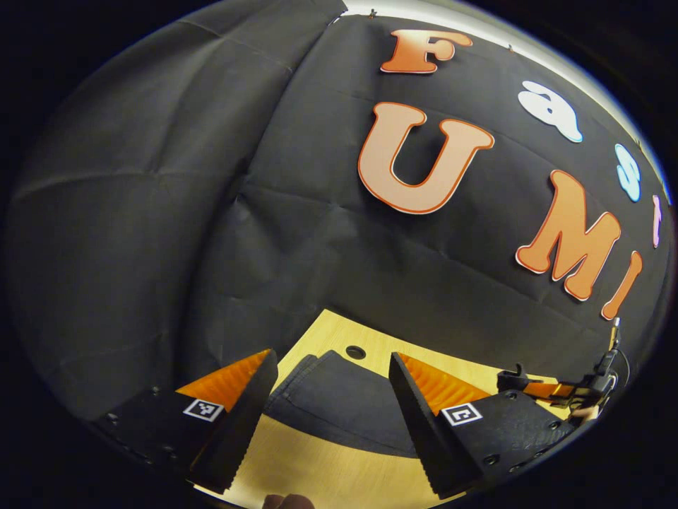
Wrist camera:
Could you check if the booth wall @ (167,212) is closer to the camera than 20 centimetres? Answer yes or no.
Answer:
no
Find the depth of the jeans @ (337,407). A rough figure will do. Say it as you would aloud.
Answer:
thirty-five centimetres
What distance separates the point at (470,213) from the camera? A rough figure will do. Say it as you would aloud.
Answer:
fifty centimetres
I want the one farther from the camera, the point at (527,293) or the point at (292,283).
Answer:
the point at (292,283)
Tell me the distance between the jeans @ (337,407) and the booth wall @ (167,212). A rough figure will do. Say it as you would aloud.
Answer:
fifty-nine centimetres
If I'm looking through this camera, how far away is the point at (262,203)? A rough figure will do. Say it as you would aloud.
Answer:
sixty-one centimetres
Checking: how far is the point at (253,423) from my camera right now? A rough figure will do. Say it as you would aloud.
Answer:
eight centimetres
